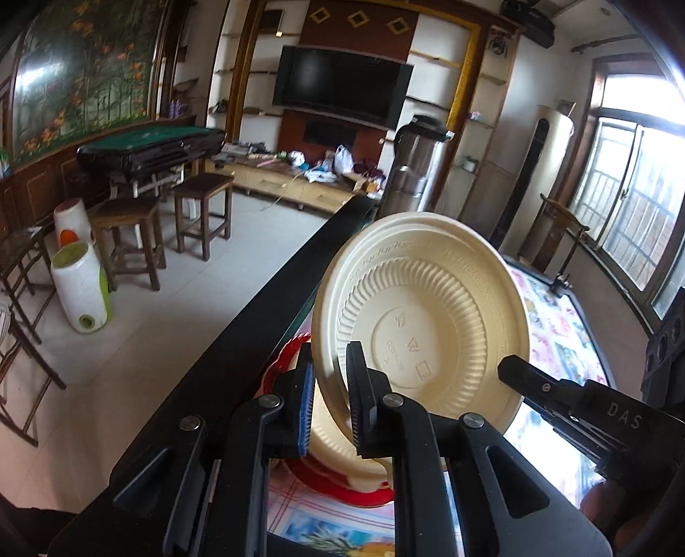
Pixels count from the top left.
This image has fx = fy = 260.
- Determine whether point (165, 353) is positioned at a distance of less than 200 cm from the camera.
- yep
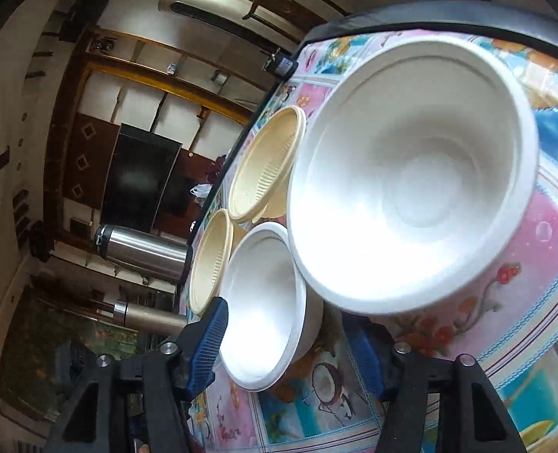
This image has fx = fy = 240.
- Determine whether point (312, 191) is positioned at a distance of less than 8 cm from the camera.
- nope
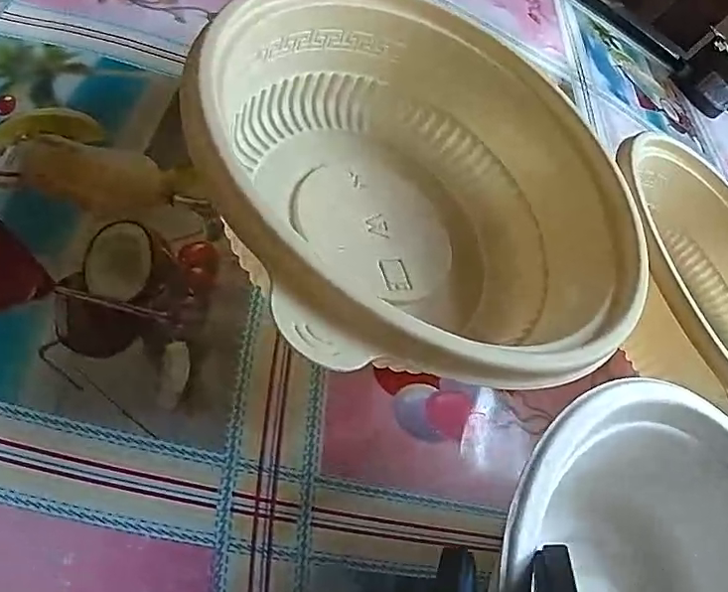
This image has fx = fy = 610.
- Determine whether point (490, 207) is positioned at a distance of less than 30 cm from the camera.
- yep
